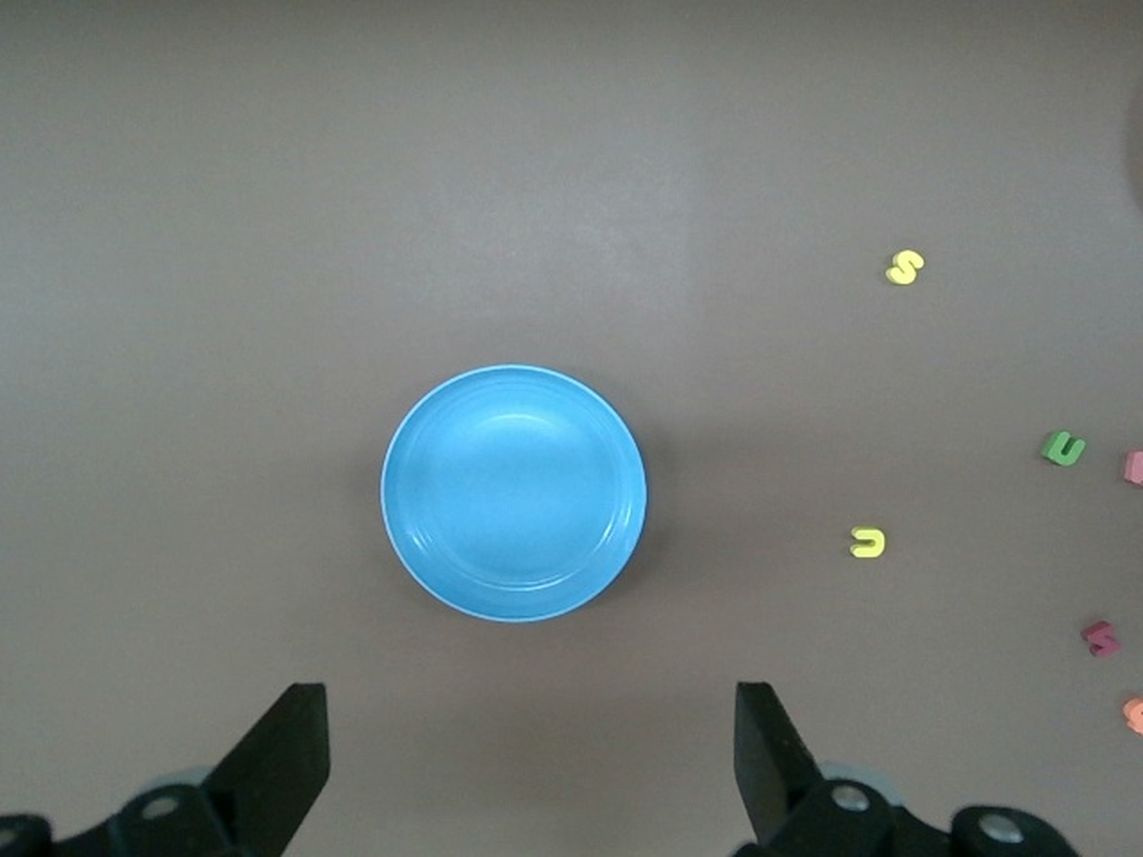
Question: How far from the camera would you say the blue plate is?
Answer: 538 millimeters

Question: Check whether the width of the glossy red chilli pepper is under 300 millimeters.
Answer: I can't see the glossy red chilli pepper here.

